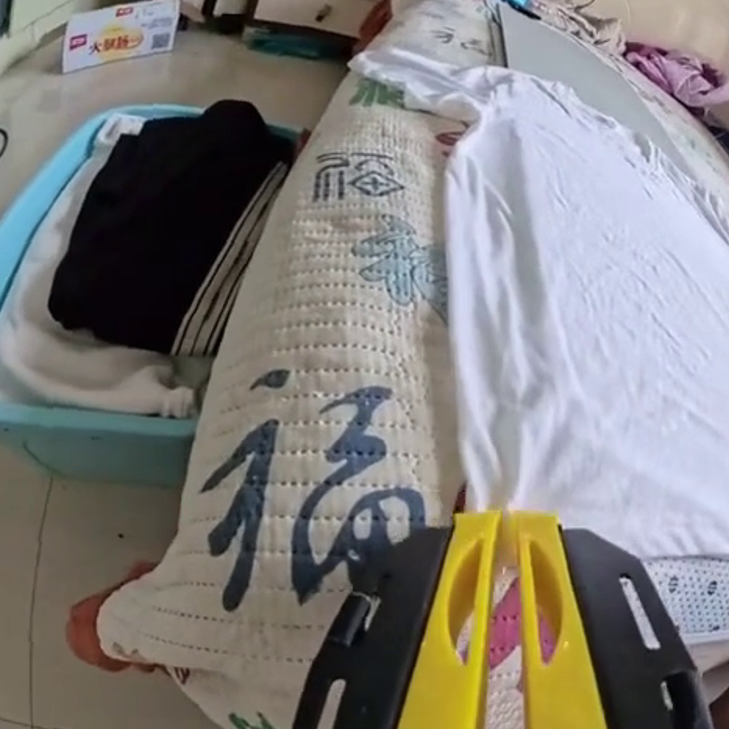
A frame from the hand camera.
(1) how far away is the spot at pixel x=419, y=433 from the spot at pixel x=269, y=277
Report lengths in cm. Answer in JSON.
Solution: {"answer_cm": 13.5}
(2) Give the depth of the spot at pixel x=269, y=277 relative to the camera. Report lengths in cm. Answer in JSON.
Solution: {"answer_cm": 26.0}
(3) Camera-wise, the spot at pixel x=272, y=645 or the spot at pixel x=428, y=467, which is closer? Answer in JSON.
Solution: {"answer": "spot at pixel x=272, y=645"}
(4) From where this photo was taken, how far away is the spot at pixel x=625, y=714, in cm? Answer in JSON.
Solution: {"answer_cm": 4.4}
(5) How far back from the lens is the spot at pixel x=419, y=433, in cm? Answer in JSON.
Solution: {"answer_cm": 18.5}
